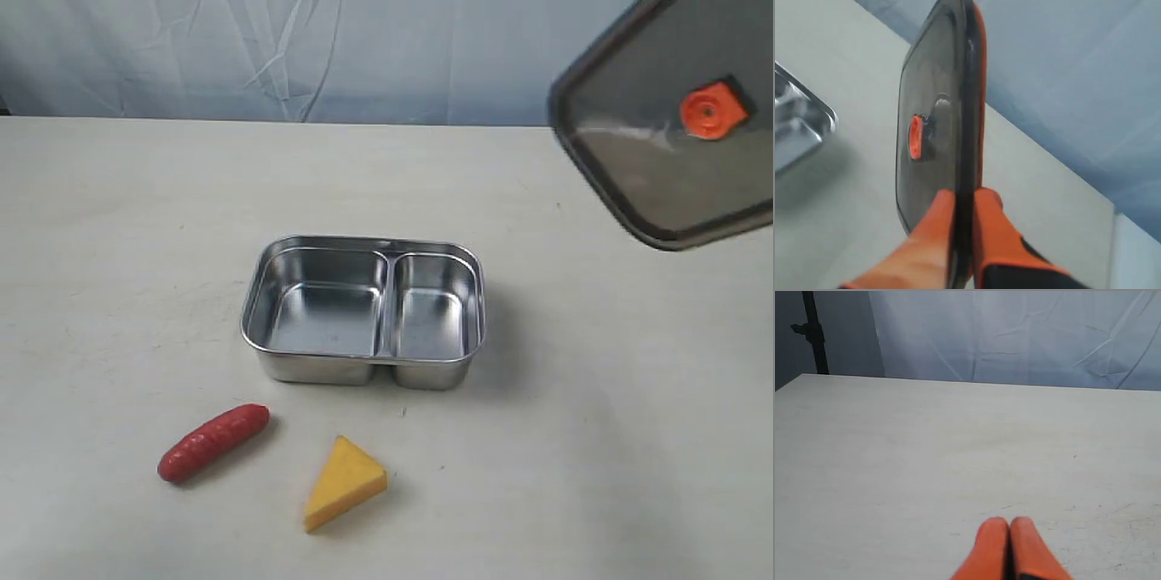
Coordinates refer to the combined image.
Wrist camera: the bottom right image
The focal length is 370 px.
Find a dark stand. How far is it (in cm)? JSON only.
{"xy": [810, 328], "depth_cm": 71.3}
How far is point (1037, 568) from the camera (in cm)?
8.5
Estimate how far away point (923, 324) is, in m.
0.712
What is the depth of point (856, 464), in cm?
45.8
